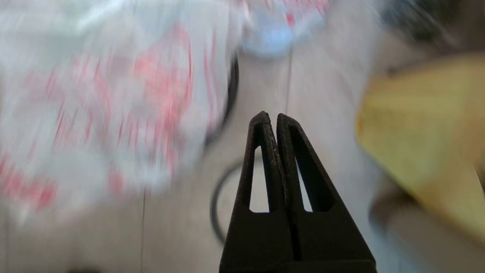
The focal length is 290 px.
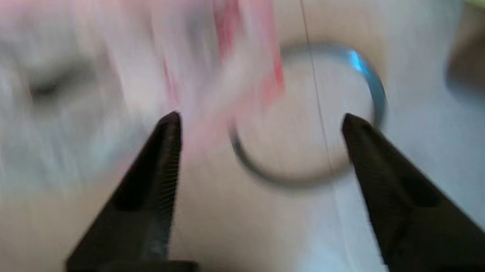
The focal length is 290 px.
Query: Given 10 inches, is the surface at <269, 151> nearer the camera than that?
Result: no
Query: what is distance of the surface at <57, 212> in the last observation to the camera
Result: 19.7 inches from the camera.
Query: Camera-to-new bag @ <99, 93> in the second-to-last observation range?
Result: Roughly 13.0 inches from the viewpoint.
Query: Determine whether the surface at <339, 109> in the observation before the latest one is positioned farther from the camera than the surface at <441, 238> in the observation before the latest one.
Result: yes
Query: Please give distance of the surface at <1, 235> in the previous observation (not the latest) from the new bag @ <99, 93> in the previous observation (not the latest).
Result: Looks like 22.9 inches.
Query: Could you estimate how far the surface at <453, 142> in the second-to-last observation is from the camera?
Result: Around 16.1 inches.
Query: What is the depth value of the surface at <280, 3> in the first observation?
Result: Estimated at 18.7 inches.
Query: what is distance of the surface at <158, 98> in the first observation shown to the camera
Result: 13.0 inches.
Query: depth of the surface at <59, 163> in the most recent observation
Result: That's 18.0 inches.
